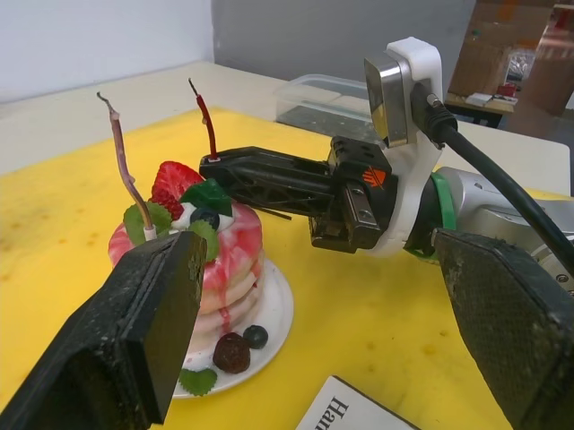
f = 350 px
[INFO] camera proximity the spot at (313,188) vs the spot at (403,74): The spot at (403,74)
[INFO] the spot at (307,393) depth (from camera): 194 mm
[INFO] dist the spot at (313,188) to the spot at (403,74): 73 mm
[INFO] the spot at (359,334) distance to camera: 230 mm
